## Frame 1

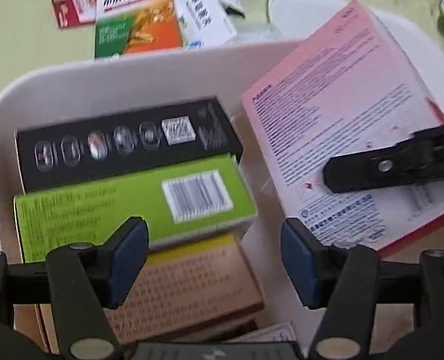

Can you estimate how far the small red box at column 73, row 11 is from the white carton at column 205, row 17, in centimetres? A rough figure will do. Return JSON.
{"estimate_cm": 16}
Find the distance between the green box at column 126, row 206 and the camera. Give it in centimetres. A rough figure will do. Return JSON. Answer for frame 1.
{"estimate_cm": 20}
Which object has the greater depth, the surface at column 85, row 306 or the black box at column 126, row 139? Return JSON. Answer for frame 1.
{"estimate": "black box at column 126, row 139"}
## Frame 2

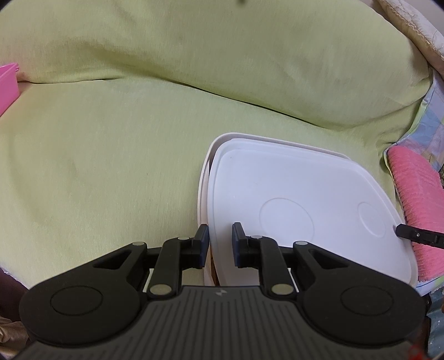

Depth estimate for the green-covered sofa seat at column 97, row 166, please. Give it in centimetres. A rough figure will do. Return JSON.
{"estimate_cm": 34}
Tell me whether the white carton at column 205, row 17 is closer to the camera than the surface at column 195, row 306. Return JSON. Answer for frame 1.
{"estimate": false}
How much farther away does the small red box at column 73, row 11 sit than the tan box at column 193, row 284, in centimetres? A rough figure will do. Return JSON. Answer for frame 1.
{"estimate_cm": 23}
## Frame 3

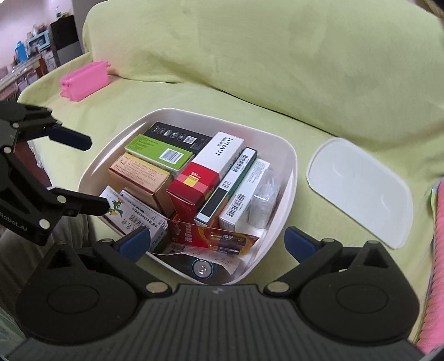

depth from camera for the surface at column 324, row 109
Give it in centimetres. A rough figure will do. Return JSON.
{"estimate_cm": 47}
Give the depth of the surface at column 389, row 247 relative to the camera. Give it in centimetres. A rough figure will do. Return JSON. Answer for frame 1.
{"estimate_cm": 19}
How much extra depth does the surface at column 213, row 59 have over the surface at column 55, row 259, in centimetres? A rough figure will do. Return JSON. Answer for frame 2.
{"estimate_cm": 25}
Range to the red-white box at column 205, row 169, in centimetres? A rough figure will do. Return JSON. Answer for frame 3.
{"estimate_cm": 28}
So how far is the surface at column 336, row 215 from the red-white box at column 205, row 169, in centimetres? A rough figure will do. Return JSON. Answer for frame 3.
{"estimate_cm": 27}
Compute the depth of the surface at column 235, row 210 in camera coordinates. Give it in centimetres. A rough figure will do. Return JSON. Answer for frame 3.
{"estimate_cm": 27}
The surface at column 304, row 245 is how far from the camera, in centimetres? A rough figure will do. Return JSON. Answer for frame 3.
{"estimate_cm": 11}
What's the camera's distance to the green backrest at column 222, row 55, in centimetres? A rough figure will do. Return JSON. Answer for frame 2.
{"estimate_cm": 46}
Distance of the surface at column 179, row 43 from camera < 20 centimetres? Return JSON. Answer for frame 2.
{"estimate": false}
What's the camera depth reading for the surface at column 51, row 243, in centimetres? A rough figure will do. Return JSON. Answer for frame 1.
{"estimate_cm": 18}
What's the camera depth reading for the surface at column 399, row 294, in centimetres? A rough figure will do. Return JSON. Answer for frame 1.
{"estimate_cm": 9}
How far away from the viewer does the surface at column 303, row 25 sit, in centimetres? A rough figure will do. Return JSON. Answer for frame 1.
{"estimate_cm": 51}
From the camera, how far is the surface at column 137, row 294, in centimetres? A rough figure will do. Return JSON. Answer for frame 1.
{"estimate_cm": 19}
